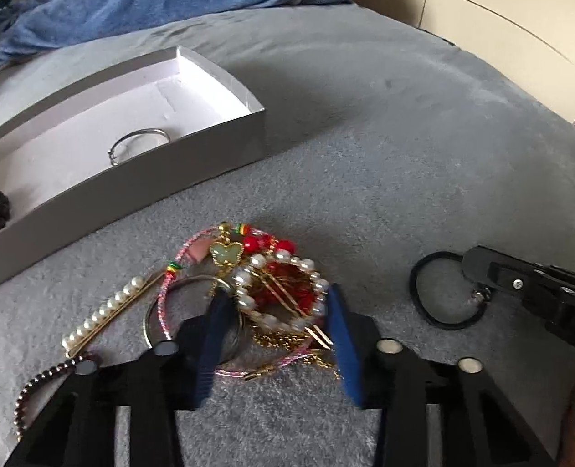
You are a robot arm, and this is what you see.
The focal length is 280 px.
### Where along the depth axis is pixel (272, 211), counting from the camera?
approximately 6 in

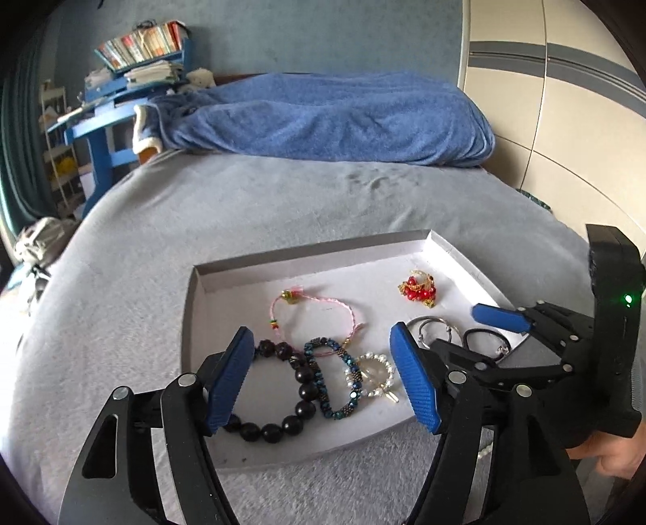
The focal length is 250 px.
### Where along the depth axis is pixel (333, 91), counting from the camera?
approximately 32 in

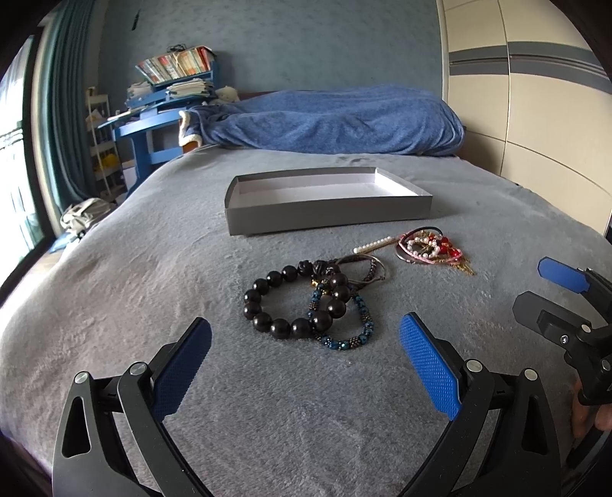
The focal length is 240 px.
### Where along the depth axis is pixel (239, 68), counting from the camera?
approximately 53 in

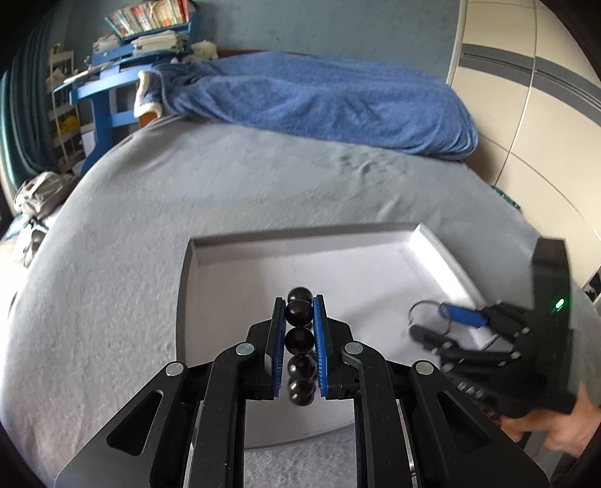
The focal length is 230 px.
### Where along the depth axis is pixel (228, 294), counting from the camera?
approximately 8 in

